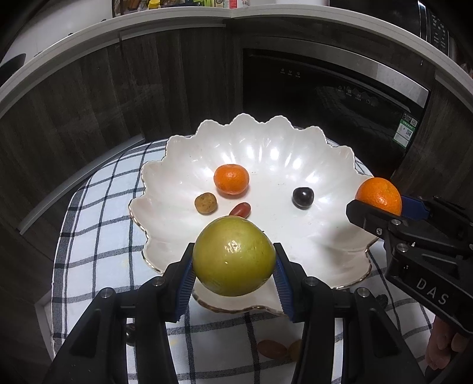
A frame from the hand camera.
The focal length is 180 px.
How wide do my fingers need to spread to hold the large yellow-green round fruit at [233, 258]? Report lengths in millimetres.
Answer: approximately 43 mm
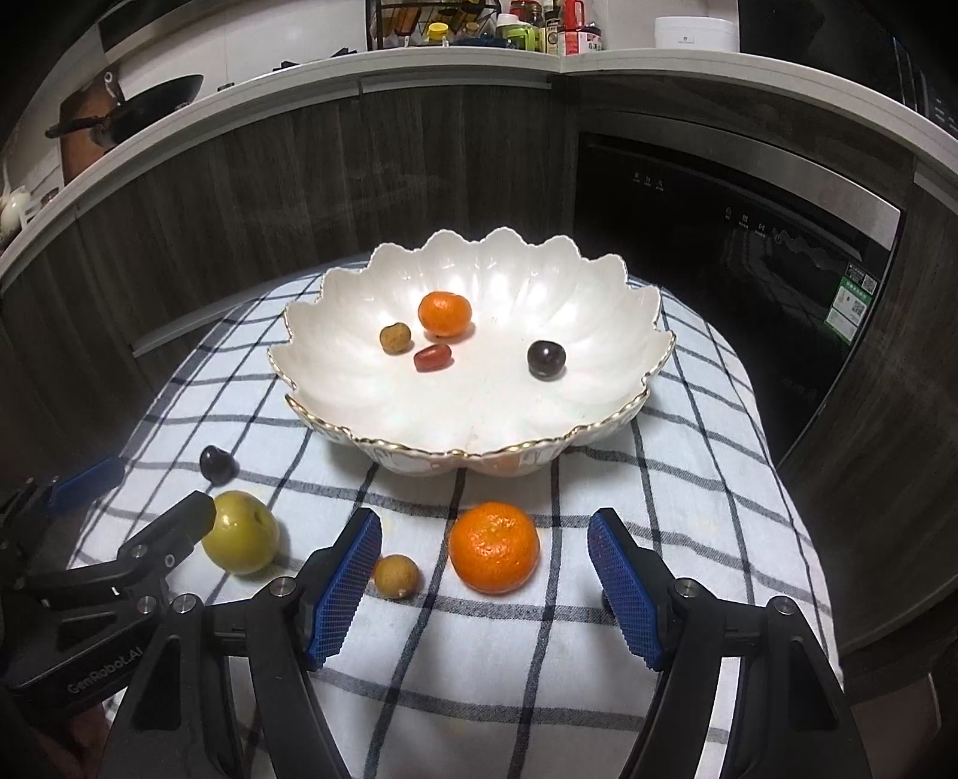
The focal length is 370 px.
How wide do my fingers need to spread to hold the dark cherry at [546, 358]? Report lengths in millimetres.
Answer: approximately 28 mm
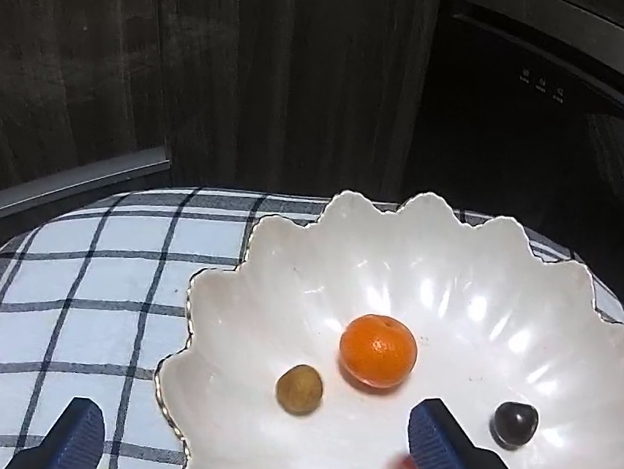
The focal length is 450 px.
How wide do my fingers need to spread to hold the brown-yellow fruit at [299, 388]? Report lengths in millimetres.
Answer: approximately 28 mm
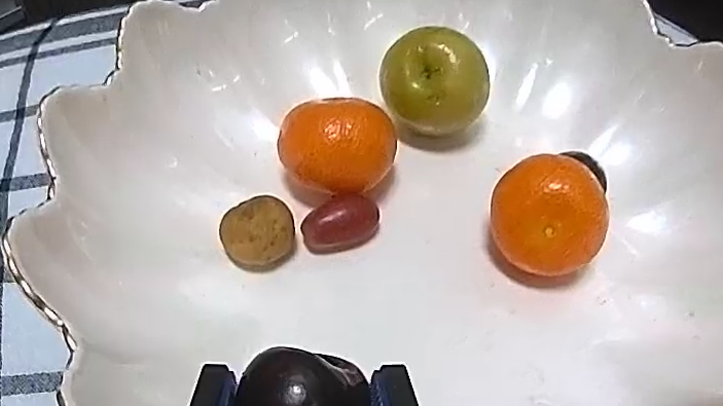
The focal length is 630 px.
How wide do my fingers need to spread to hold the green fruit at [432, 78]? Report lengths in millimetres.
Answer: approximately 46 mm
